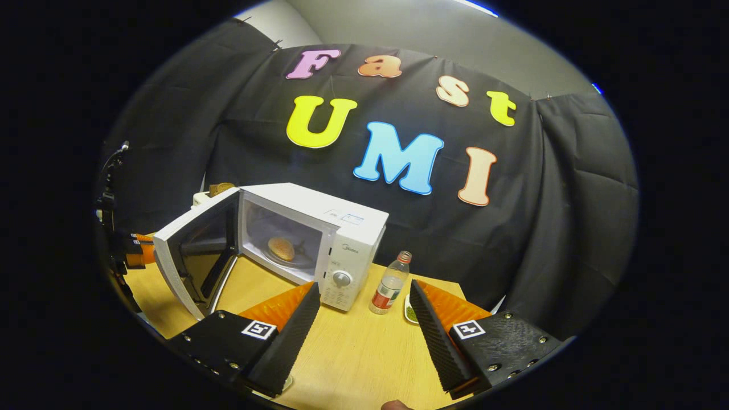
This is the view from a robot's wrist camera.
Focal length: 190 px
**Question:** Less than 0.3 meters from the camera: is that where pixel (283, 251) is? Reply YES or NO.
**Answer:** NO.

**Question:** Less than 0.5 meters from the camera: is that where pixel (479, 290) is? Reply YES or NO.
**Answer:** NO.

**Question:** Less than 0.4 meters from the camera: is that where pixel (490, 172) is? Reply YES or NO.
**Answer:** NO.

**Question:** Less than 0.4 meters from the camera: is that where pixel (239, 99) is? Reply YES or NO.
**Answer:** NO.

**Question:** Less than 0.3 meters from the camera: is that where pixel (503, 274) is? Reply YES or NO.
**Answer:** NO.

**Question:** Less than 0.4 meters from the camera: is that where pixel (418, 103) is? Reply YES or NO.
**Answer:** NO.

